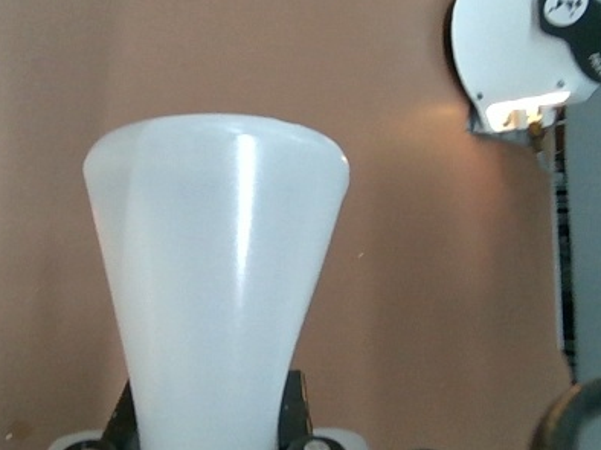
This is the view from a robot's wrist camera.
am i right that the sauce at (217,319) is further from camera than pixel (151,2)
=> no
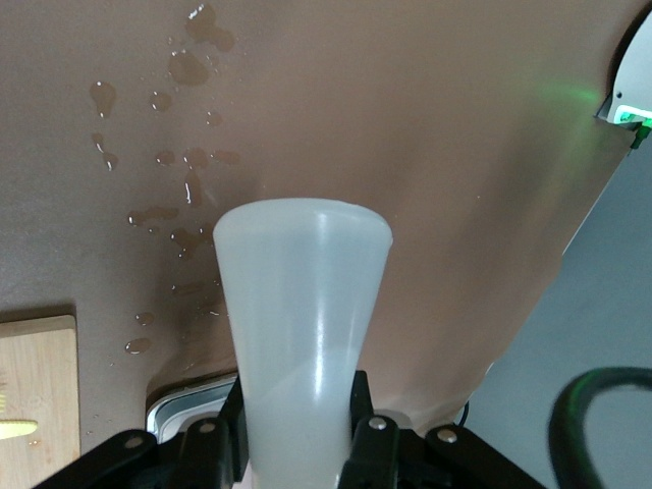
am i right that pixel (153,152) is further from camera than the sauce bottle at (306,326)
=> yes
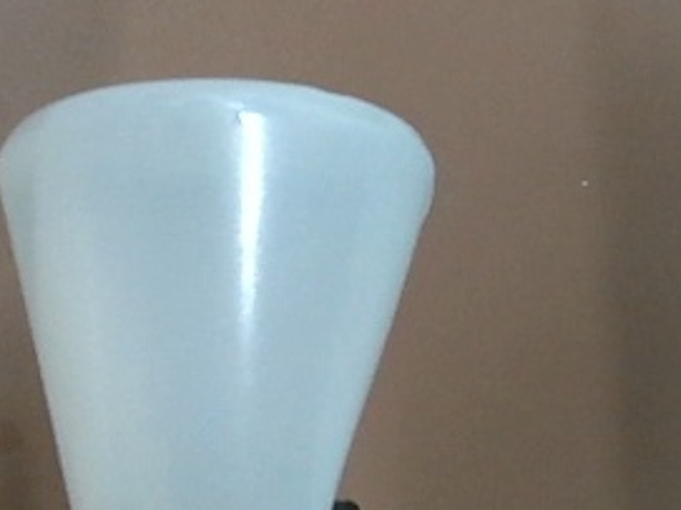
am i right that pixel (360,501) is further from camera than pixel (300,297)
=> yes
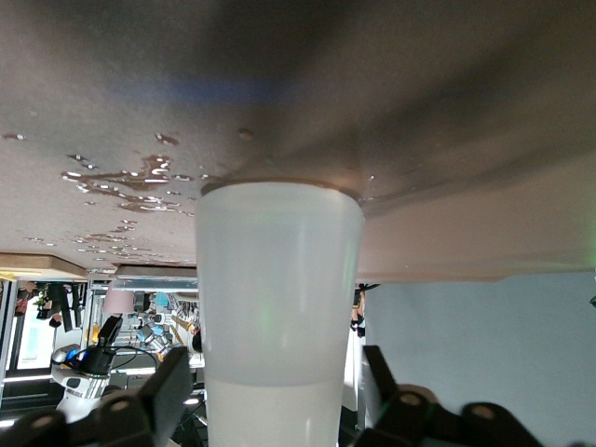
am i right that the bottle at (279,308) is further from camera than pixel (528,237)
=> no
